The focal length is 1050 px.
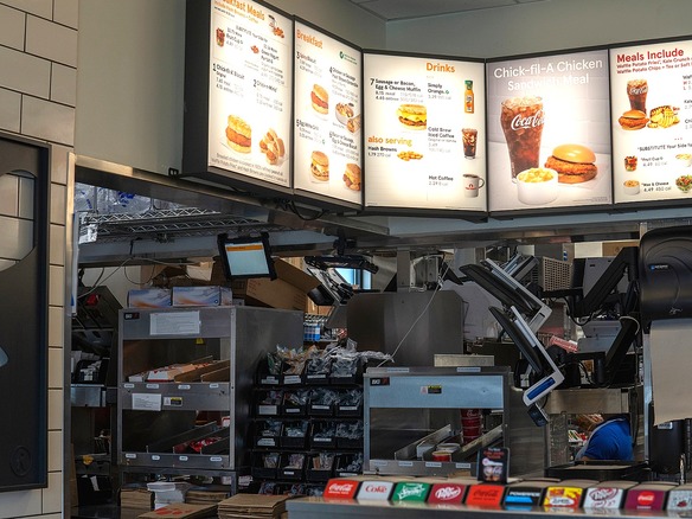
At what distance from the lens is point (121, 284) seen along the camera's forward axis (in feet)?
30.6

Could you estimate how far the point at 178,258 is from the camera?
7.06 meters

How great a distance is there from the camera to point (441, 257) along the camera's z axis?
7.19m

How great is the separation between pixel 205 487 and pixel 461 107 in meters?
2.54

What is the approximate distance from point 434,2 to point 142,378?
2730mm

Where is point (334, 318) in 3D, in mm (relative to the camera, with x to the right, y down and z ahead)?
(-76, 397, 7141)

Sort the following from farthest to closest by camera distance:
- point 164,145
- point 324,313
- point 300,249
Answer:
point 324,313 > point 300,249 > point 164,145

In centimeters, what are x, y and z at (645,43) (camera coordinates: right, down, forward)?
(157, -113, 551)

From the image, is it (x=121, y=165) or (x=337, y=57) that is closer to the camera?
(x=121, y=165)

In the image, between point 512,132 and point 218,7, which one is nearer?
point 218,7

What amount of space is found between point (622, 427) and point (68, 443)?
3210mm

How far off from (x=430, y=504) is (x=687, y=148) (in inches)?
133

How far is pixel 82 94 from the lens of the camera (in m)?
4.27

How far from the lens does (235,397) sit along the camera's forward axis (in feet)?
18.6

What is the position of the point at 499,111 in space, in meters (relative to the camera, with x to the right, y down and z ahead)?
(0.85, -0.81, 5.82)

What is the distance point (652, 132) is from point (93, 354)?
3718 millimetres

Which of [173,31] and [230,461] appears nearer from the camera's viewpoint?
[173,31]

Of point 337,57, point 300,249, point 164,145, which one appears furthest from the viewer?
point 300,249

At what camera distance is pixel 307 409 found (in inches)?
221

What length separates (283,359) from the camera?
19.4ft

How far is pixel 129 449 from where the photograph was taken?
20.1 ft

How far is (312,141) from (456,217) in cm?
95

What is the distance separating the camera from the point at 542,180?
5.68m
